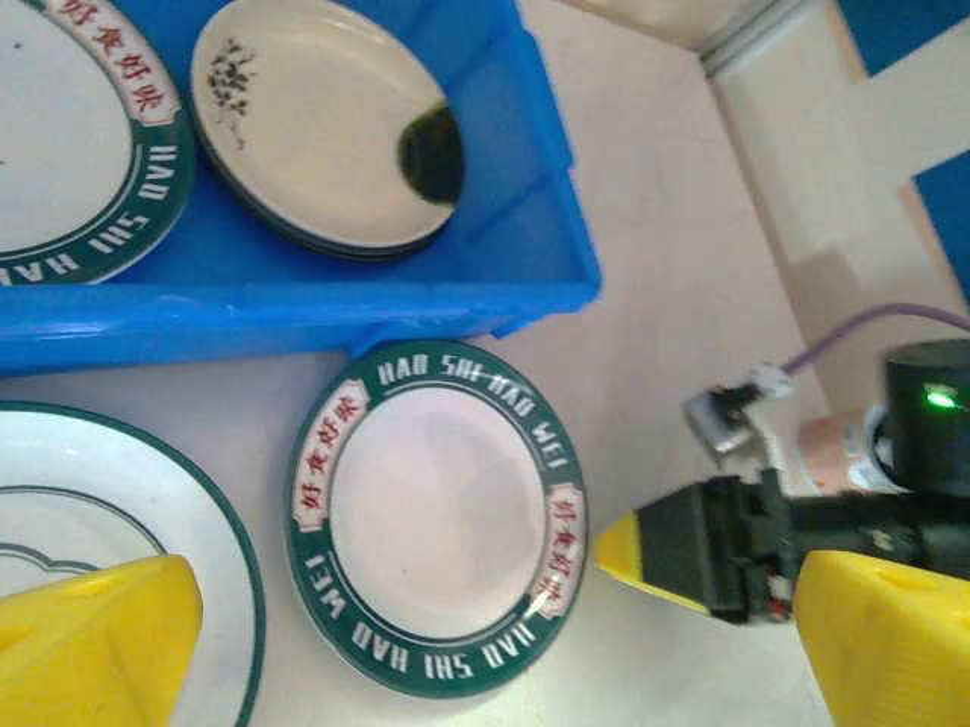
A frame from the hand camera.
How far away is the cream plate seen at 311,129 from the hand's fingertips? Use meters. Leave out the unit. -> 0.30
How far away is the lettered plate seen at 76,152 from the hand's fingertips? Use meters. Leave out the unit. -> 0.28
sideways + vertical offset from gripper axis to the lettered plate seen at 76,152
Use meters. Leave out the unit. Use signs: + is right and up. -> [-0.18, 0.04]
